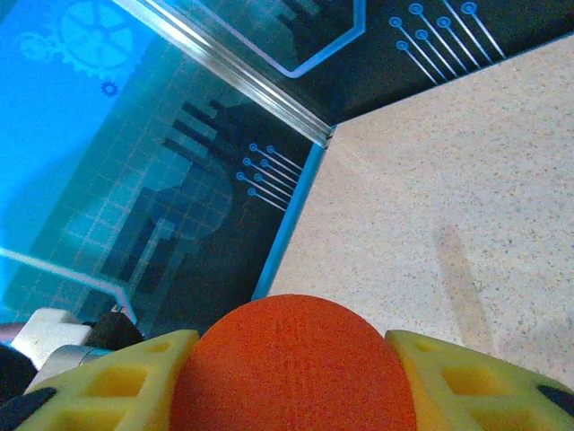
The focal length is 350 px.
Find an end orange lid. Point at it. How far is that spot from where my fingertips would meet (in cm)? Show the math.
Where the fingertips would meet: at (293, 349), depth ≈ 9.3 cm
End orange lid: at (290, 363), depth ≈ 7.3 cm
Ahead = object depth - fingertip depth = 7.3 - 9.3 = -2.0 cm
Right of the fingertips ≈ -0.1 cm
Down from the fingertips ≈ -0.4 cm
Straight-line distance = √(ahead² + right² + down²) = √((-2.0)² + (-0.1)² + (-0.4)²) = 2.0 cm
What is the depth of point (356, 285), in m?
0.514
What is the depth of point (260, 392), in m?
0.069
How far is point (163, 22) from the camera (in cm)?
67.0
